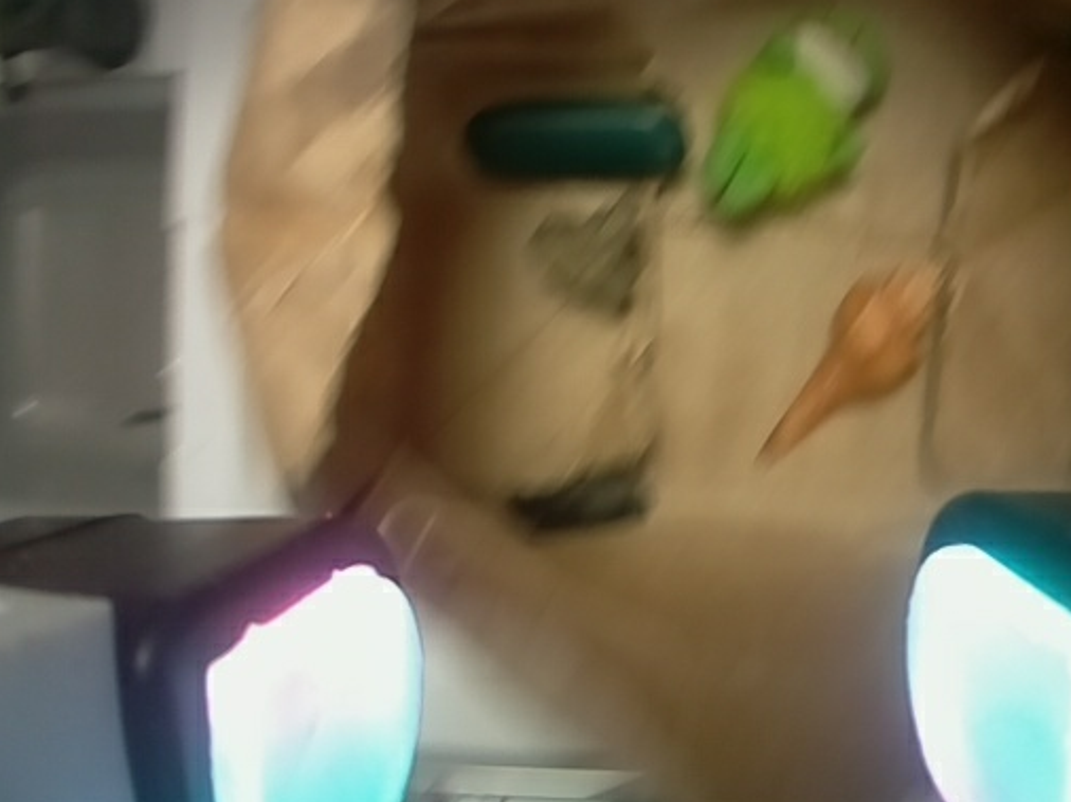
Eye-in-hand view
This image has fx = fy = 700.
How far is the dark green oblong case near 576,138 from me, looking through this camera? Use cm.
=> Looks like 22.2 centimeters.
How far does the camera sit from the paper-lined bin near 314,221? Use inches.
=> 5.3 inches from the camera.
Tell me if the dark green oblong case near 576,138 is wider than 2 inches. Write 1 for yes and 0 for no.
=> 0
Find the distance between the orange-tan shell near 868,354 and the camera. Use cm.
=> The camera is 22.2 centimeters from the orange-tan shell near 868,354.
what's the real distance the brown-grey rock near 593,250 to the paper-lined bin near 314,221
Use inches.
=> Somewhere around 3.7 inches.
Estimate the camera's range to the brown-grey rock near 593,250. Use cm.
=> 21.5 centimeters from the camera.
